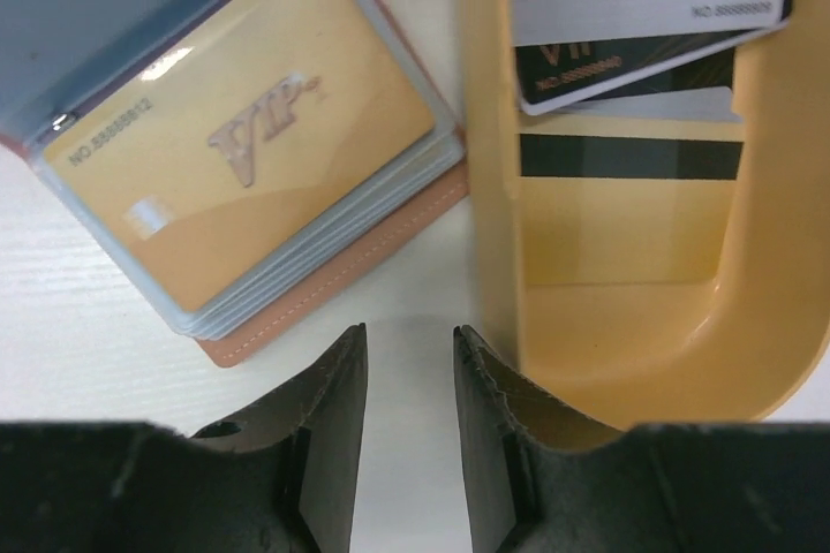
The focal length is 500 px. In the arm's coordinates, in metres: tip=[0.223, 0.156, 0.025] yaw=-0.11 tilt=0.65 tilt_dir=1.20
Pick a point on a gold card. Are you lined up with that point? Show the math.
Gold card: at (276, 106)
Spot straight below the gripper: (399, 314)
Error right in the image ≈ -0.034 m
Error up in the image ≈ 0.064 m
Image right, in the arm's axes = (cos(yaw), sin(yaw)) = (cos(-0.11), sin(-0.11)) = (0.994, -0.110)
Image up, in the arm's axes = (-sin(yaw), cos(yaw)) = (0.110, 0.994)
Move = error right × image right + error up × image up = -0.034 × (0.994, -0.110) + 0.064 × (0.110, 0.994) = (-0.027, 0.067) m
New position = tip + move = (0.223, 0.156) + (-0.027, 0.067) = (0.196, 0.223) m
Length of the move = √((-0.027)² + 0.067²) = 0.072 m
Lined up (within 0.02 m)? 0.072 ≥ 0.02, so no
